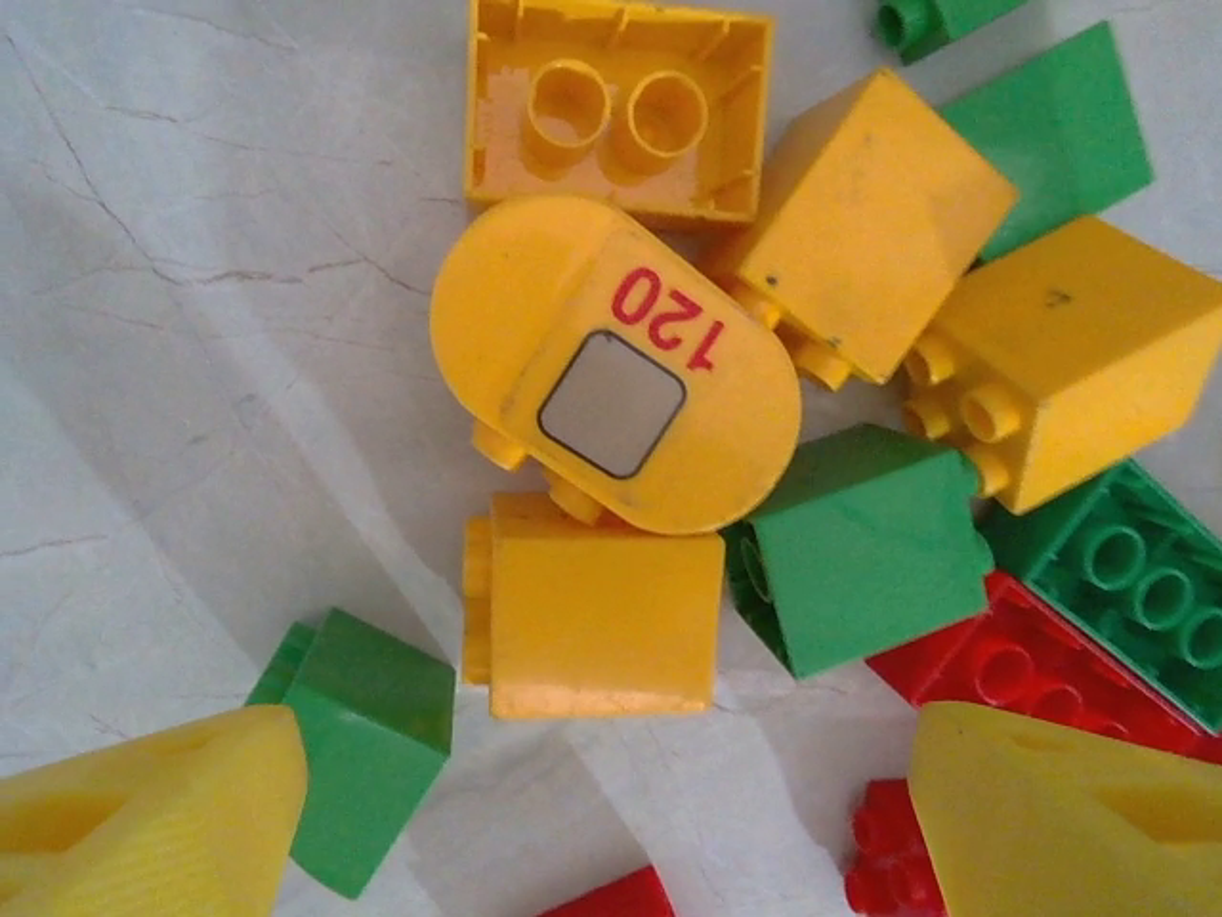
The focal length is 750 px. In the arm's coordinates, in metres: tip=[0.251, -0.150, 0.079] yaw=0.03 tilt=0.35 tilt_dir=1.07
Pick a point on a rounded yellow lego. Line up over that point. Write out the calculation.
Rounded yellow lego: pixel (600, 362)
Going straight down, the gripper lands at: (569, 646)
Offset right in the image ≈ 0.005 m
Offset up in the image ≈ 0.046 m
Image right, in the arm's axes = (cos(yaw), sin(yaw)) = (cos(0.03), sin(0.03)) = (1.000, 0.030)
Image up, in the arm's axes = (-sin(yaw), cos(yaw)) = (-0.030, 1.000)
Move = offset right × image right + offset up × image up = 0.005 × (1.000, 0.030) + 0.046 × (-0.030, 1.000) = (0.004, 0.046) m
New position = tip + move = (0.251, -0.150) + (0.004, 0.046) = (0.255, -0.104) m
Length of the move = √(0.004² + 0.046²) = 0.046 m
Lined up before moving (within 0.02 m)? 0.046 ≥ 0.02, so no
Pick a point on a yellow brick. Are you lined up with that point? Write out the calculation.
Yellow brick: pixel (1066, 354)
Going straight down, the gripper lands at: (569, 646)
Offset right in the image ≈ 0.080 m
Offset up in the image ≈ 0.048 m
Image right, in the arm's axes = (cos(yaw), sin(yaw)) = (cos(0.03), sin(0.03)) = (1.000, 0.030)
Image up, in the arm's axes = (-sin(yaw), cos(yaw)) = (-0.030, 1.000)
Move = offset right × image right + offset up × image up = 0.080 × (1.000, 0.030) + 0.048 × (-0.030, 1.000) = (0.079, 0.050) m
New position = tip + move = (0.251, -0.150) + (0.079, 0.050) = (0.330, -0.100) m
Length of the move = √(0.079² + 0.050²) = 0.093 m
Lined up (within 0.02 m)? 0.093 ≥ 0.02, so no
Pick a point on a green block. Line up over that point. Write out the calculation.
Green block: pixel (863, 554)
Going straight down, the gripper lands at: (569, 646)
Offset right in the image ≈ 0.051 m
Offset up in the image ≈ 0.012 m
Image right, in the arm's axes = (cos(yaw), sin(yaw)) = (cos(0.03), sin(0.03)) = (1.000, 0.030)
Image up, in the arm's axes = (-sin(yaw), cos(yaw)) = (-0.030, 1.000)
Move = offset right × image right + offset up × image up = 0.051 × (1.000, 0.030) + 0.012 × (-0.030, 1.000) = (0.051, 0.014) m
New position = tip + move = (0.251, -0.150) + (0.051, 0.014) = (0.302, -0.136) m
Length of the move = √(0.051² + 0.014²) = 0.053 m
Lined up before moving (within 0.02 m)? 0.053 ≥ 0.02, so no
